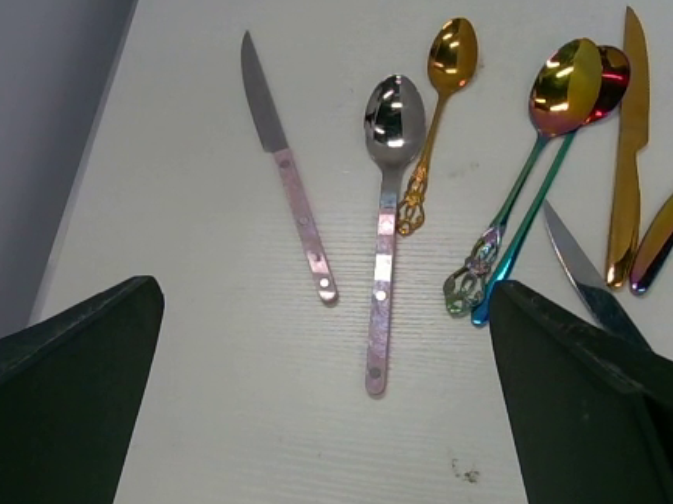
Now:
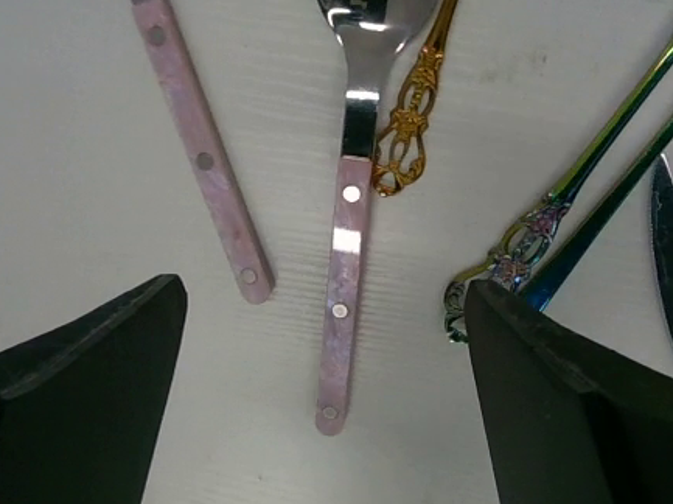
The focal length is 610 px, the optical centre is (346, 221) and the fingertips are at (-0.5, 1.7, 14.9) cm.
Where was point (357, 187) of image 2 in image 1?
[388, 228]
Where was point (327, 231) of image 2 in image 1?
[372, 259]
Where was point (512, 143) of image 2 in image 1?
[468, 203]
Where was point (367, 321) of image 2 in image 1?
[398, 313]
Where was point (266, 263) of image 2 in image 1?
[334, 283]
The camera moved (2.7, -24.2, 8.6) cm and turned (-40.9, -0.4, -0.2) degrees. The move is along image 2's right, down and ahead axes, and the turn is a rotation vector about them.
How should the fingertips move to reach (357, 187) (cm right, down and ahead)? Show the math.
In image 1: (388, 228)
Lens distortion: small
Without the rotation = (388, 228) rotated by (40.9, 0.4, 0.2) degrees = (407, -295)
Shift in y = -295 − 187 = -482 px
Pixels from centre = -295 − 221 = -516 px
Depth = (focal length × move down − pixels from centre × move ahead) ÷ shift = (610 × (-24.2) − (-516) × 8.6) ÷ (-482) = (-14762 − (-4437.6)) ÷ (-482) = -10324.4 ÷ (-482) = 21.4 cm
Right of the camera = (x − centre x) × depth ÷ focal length = (357 − 346) × 21.4 ÷ 610 = 0.4 cm
Down from the camera = (y − centre y) × depth ÷ focal length = (187 − 221) × 21.4 ÷ 610 = -1.2 cm
Offset = (right, down, depth) − fingertips = (0.4, -1.2, 21.4) − (-0.5, 1.7, 14.9) = (0.9, -2.9, 6.5) cm
Between the fingers? no
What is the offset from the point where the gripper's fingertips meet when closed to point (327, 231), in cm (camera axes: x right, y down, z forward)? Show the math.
In image 1: (372, 259)
Lens distortion: small
Without the rotation = (372, 259) rotated by (40.9, 0.4, 0.2) degrees = (384, -244)
Shift in y = -244 − 231 = -475 px
Pixels from centre = -244 − 221 = -465 px
Depth = (focal length × move down − pixels from centre × move ahead) ÷ shift = (610 × (-24.2) − (-465) × 8.6) ÷ (-475) = (-14762 − (-3999)) ÷ (-475) = -10763 ÷ (-475) = 22.7 cm
Right of the camera = (x − centre x) × depth ÷ focal length = (327 − 346) × 22.7 ÷ 610 = -0.7 cm
Down from the camera = (y − centre y) × depth ÷ focal length = (231 − 221) × 22.7 ÷ 610 = 0.4 cm
Offset = (right, down, depth) − fingertips = (-0.7, 0.4, 22.7) − (-0.5, 1.7, 14.9) = (-0.2, -1.3, 7.8) cm
Between the fingers? no
